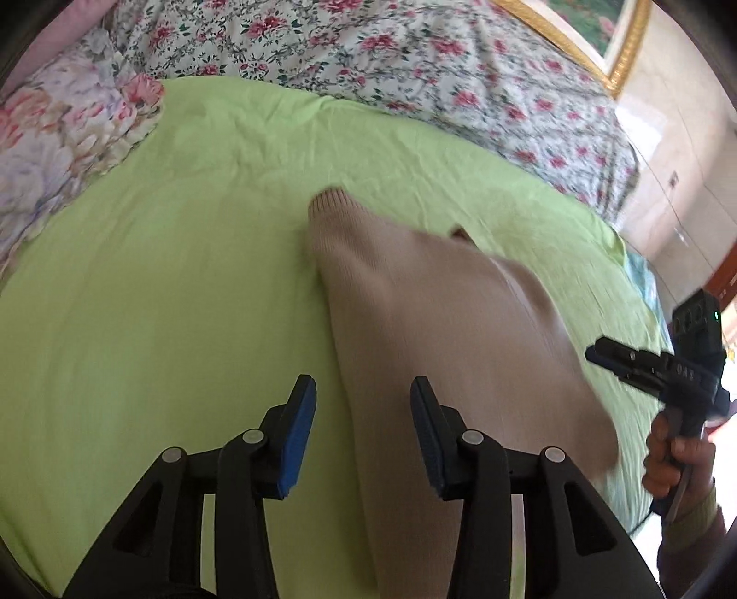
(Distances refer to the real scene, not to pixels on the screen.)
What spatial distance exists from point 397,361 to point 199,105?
1.403 feet

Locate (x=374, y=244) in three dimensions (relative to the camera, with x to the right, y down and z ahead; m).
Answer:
(0.009, -0.049, 0.210)

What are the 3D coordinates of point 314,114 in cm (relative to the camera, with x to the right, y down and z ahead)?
(-7.3, -29.5, 35.4)

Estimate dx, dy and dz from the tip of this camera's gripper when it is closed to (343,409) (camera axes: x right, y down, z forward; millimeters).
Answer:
(-13, 32, 50)

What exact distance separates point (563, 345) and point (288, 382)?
0.773 feet

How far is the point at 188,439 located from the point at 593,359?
0.348 meters

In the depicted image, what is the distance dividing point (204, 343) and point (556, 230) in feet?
2.088

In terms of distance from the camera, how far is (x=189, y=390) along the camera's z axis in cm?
15.5

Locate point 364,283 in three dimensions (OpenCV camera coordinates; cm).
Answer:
(0.1, -1.7, 18.5)

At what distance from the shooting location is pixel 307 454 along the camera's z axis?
15.7cm

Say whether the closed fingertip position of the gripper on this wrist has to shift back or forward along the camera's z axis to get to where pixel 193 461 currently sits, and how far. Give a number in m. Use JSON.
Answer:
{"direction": "back", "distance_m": 0.065}

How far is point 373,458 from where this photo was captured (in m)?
0.129

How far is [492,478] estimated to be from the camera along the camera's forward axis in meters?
0.056

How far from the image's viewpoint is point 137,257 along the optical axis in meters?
0.194

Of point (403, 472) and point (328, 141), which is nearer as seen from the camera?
point (403, 472)

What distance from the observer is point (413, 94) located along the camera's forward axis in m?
0.347

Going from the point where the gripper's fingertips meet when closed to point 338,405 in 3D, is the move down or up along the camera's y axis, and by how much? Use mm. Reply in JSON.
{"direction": "down", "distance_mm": 29}

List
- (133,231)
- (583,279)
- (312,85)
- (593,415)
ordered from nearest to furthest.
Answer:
1. (593,415)
2. (133,231)
3. (312,85)
4. (583,279)

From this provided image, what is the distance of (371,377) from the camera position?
0.152m

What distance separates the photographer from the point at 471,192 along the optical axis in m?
0.430

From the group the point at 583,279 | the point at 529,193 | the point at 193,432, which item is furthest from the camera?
the point at 529,193

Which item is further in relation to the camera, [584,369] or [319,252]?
[584,369]

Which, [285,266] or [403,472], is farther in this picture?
[285,266]

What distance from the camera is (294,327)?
0.207m

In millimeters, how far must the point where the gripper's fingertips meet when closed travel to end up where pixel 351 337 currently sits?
46

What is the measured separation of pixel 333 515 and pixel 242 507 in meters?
0.119

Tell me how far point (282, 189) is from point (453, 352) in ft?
0.855
